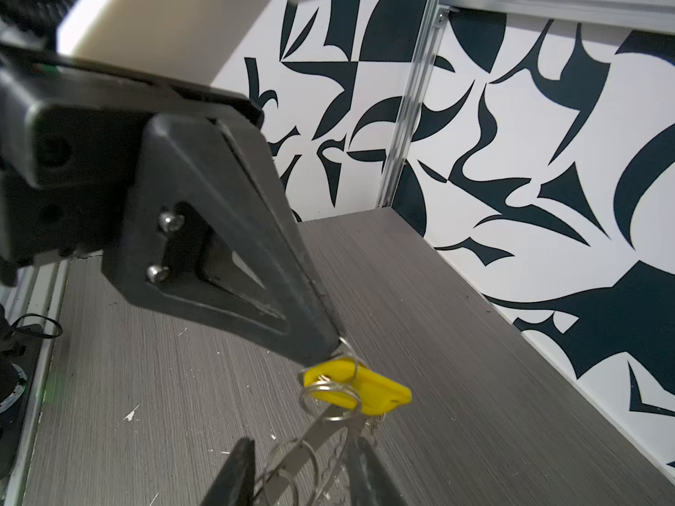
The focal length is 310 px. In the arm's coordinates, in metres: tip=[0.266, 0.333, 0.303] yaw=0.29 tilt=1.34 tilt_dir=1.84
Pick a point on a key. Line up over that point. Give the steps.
Key: at (364, 388)
Going straight down, the gripper lands at: (300, 451)
Gap right in the picture ≈ 0.021 m
Gap up in the picture ≈ 0.019 m
Picture right, in the arm's axes = (cos(yaw), sin(yaw)) = (cos(0.29), sin(0.29)) = (0.958, 0.286)
Picture up, in the arm's axes = (-sin(yaw), cos(yaw)) = (-0.286, 0.958)
Move = gap right * picture right + gap up * picture up = 0.021 * (0.958, 0.286) + 0.019 * (-0.286, 0.958) = (0.015, 0.024) m
Target = tip + move = (0.266, 0.333) + (0.015, 0.024) = (0.281, 0.357) m
Distance to move = sqrt(0.015^2 + 0.024^2) = 0.028 m
Lined up before moving (within 0.02 m)? 0.028 >= 0.02, so no
